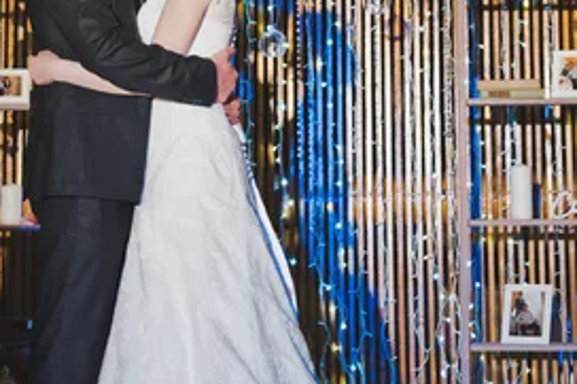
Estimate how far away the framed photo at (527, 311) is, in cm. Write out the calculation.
Opposite edges: (526, 283), (526, 346)
Actual span ~ 28.1 cm
Apparent span = 346 - 283 = 63 px
Focal length ~ 1610 px
Distance from the camera = focal length * actual span / apparent span = 1610 * 28.1 / 63 = 718.1 cm
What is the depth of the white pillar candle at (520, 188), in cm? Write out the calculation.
Opposite edges: (520, 163), (520, 220)
Actual span ~ 25.3 cm
Apparent span = 220 - 163 = 57 px
Distance from the camera = focal length * actual span / apparent span = 1610 * 25.3 / 57 = 714.6 cm
